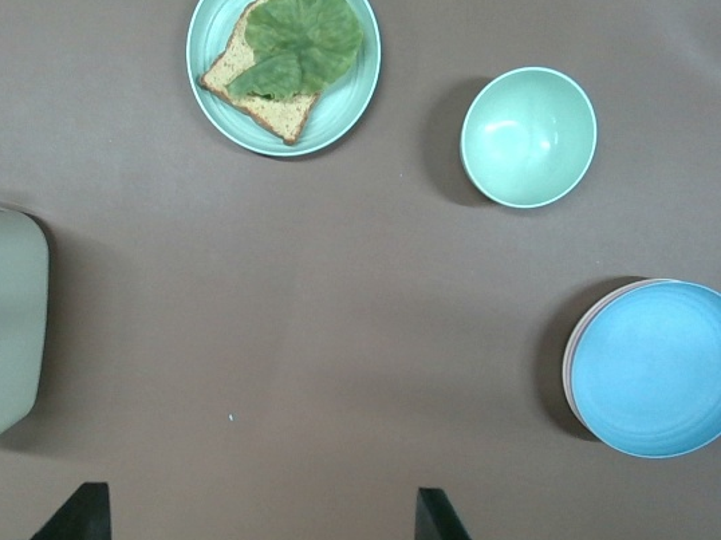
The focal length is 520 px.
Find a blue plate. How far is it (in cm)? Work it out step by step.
Pixel: (650, 369)
Opposite edges: (641, 280), (641, 457)
Span in pixels = 457 − 280 = 177 px
Real span ≈ 20.5 cm
Depth = focal length × real span / span in pixels = 520 × 20.5 / 177 = 60.2 cm
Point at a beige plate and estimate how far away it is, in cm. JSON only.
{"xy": [564, 374], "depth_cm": 58.4}
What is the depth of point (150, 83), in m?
0.553
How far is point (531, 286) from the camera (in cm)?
58.9
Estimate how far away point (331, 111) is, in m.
0.551
